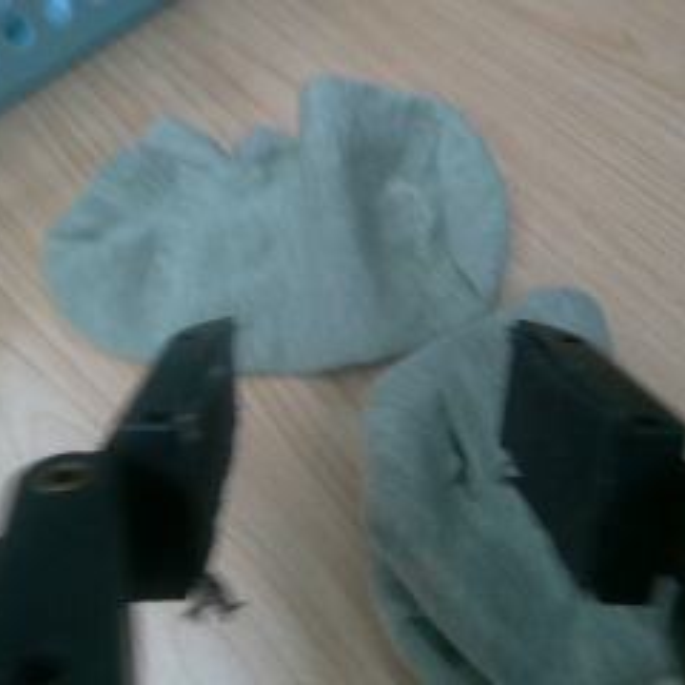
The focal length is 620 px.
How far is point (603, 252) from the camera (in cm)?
18.0
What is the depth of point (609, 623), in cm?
11.9
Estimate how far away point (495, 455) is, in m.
0.136
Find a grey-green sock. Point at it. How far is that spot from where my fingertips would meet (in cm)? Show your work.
Where the fingertips would meet: pixel (358, 389), depth ≈ 11.2 cm
Grey-green sock: pixel (326, 235), depth ≈ 15.9 cm
Forward = object depth − fingertip depth = 15.9 − 11.2 = 4.7 cm
Right of the fingertips ≈ -0.4 cm
Down from the fingertips ≈ -3.6 cm
Distance = √(forward² + right² + down²) = √(4.7² + (-0.4)² + (-3.6)²) = 5.9 cm
